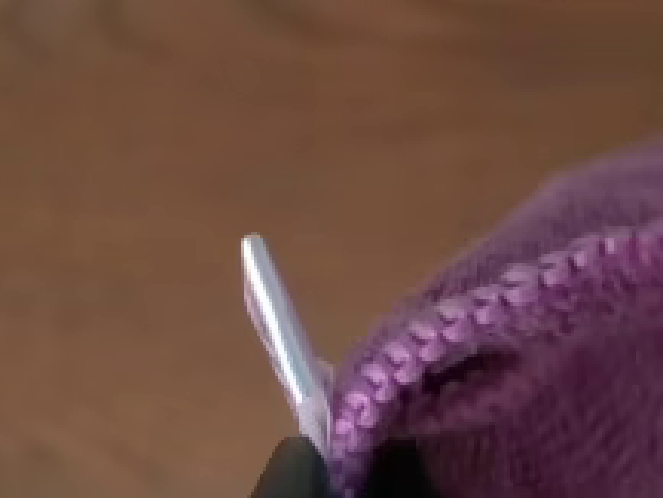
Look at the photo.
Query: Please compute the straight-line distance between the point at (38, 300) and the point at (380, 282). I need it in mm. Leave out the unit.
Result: 220
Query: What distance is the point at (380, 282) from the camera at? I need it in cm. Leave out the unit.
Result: 43
